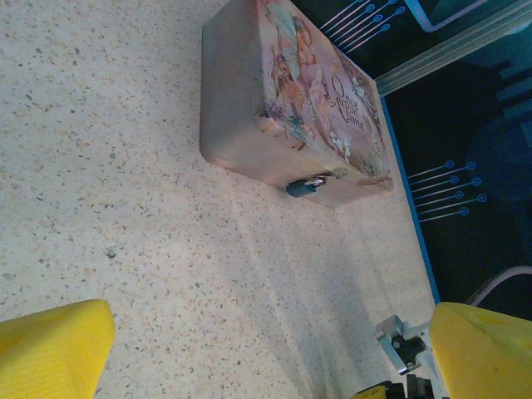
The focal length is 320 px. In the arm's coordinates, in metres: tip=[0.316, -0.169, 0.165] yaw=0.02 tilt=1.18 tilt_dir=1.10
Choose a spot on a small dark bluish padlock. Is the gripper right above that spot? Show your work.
Small dark bluish padlock: pixel (298, 189)
Where the gripper would land: (73, 339)
Gap right in the picture ≈ 0.176 m
Gap up in the picture ≈ 0.161 m
Picture right, in the arm's axes = (cos(yaw), sin(yaw)) = (cos(0.02), sin(0.02)) = (1.000, 0.020)
Picture up, in the arm's axes = (-sin(yaw), cos(yaw)) = (-0.020, 1.000)
Move = gap right × picture right + gap up × picture up = 0.176 × (1.000, 0.020) + 0.161 × (-0.020, 1.000) = (0.173, 0.165) m
New position = tip + move = (0.316, -0.169) + (0.173, 0.165) = (0.489, -0.004) m
Distance to move = √(0.173² + 0.165²) = 0.239 m
Lined up (within 0.02 m)? 0.239 ≥ 0.02, so no
